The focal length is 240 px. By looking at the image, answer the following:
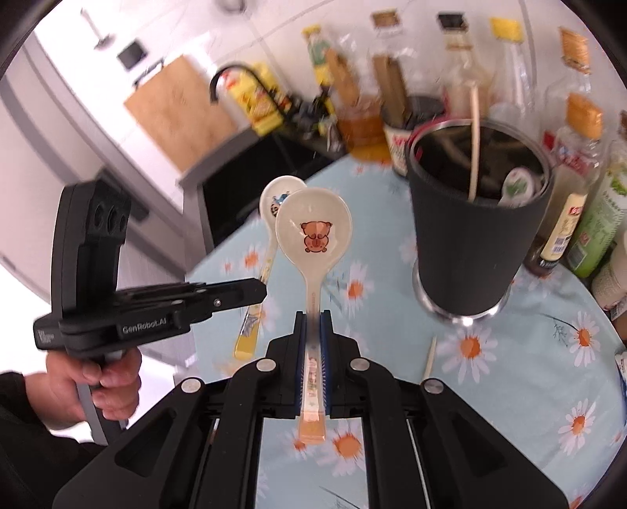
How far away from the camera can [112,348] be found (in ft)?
0.28

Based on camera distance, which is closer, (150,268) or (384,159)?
(384,159)

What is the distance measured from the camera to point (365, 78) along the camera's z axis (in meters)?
0.29

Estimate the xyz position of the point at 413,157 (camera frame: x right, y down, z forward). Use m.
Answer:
(0.065, -0.065, 0.133)

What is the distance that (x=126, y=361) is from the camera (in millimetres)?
121

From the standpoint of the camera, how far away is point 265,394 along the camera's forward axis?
7.0 centimetres

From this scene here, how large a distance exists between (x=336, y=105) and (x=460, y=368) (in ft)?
1.36

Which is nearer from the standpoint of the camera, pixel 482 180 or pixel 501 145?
pixel 501 145

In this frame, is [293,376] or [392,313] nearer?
[293,376]

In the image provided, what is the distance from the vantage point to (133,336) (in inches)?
3.65

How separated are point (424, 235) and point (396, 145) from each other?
200mm

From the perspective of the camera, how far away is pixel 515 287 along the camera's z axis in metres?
0.19

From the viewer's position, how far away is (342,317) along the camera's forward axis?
0.27 metres

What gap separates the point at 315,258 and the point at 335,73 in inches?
12.33

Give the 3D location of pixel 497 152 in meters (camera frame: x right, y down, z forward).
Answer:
(0.142, -0.082, 0.128)

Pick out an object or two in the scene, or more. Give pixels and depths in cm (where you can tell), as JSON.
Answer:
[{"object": "chopstick", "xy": [475, 149], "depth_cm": 13.2}, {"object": "spoon", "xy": [517, 186]}, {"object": "black utensil cup", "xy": [476, 235], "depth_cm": 11.2}, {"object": "daisy tablecloth", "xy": [529, 352]}]

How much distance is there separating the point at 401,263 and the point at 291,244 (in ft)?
0.62

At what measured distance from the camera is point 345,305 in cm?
27.8
